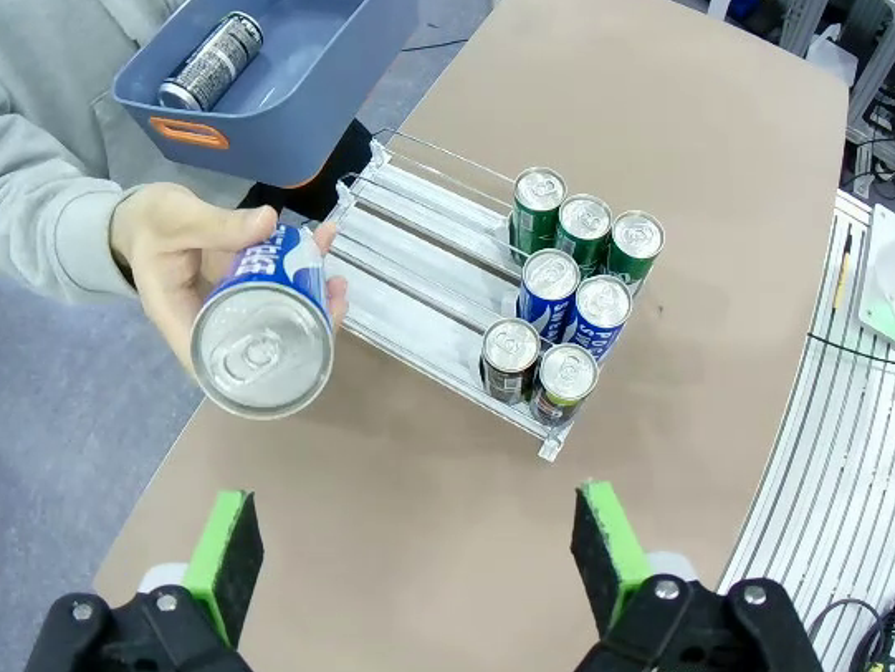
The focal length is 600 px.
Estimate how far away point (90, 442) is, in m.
1.569
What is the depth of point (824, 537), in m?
0.629
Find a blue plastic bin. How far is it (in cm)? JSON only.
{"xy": [333, 68], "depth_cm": 46.8}
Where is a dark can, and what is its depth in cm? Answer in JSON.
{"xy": [201, 83], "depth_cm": 50.5}
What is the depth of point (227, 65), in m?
0.523
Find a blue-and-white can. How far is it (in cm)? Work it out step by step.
Position in the image: (601, 312)
Opposite edges: (582, 344), (615, 279)
Apparent span = sqrt((615 - 582)**2 + (344 - 279)**2) = 73 px
Real span ~ 6.6 cm
Depth = focal length * real span / apparent span = 600 * 6.6 / 73 = 54.2 cm
